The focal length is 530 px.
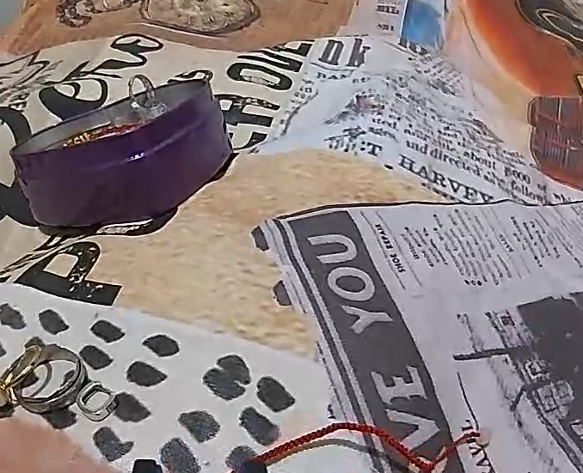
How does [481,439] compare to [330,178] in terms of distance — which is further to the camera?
[330,178]

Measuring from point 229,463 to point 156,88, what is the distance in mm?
211

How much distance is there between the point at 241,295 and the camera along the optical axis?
0.541 ft

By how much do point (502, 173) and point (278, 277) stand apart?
15.4cm

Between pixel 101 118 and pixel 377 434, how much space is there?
8.27 inches

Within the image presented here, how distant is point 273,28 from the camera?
0.54 m

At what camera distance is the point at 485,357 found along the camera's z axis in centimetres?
16.9

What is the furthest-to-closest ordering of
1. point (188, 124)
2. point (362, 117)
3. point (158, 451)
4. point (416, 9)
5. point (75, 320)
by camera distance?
point (416, 9)
point (362, 117)
point (188, 124)
point (75, 320)
point (158, 451)

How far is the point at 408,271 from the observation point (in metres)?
0.19

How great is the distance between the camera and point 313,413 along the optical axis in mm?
132

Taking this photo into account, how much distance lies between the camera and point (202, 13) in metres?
0.53

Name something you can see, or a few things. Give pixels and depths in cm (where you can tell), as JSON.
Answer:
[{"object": "newspaper-print bedspread", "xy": [509, 263], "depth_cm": 21.1}, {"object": "red cord", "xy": [345, 428]}]

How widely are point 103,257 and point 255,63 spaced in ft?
0.71

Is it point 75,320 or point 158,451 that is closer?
point 158,451

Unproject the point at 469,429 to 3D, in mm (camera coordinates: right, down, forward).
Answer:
(53, 52, 140)

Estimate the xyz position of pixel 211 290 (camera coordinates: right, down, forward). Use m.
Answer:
(-0.025, 0.017, 0.166)

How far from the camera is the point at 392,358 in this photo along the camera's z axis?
15.2 centimetres

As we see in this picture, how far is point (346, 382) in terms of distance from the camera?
142 millimetres
